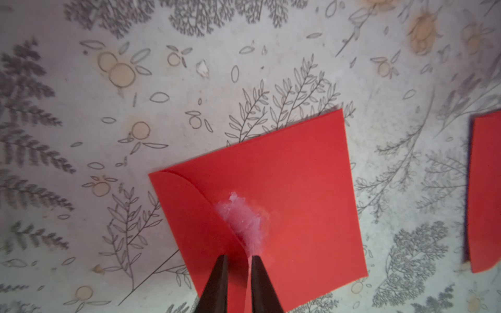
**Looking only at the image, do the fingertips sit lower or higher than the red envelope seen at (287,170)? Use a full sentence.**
In the image, the fingertips appear lower than the red envelope seen at (287,170).

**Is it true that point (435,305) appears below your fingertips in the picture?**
Yes.

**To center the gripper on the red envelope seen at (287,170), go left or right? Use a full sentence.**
For alignment with the red envelope seen at (287,170), the direction of travel is right.

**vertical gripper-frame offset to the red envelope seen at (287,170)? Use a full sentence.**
In the gripper frame, the vertical correction needed to align with the red envelope seen at (287,170) is 1.6 in up.

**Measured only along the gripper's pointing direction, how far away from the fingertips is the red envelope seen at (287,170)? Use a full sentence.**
Counting only the direction the gripper points, the red envelope seen at (287,170) is ahead of the jaw tips by 0.9 in.

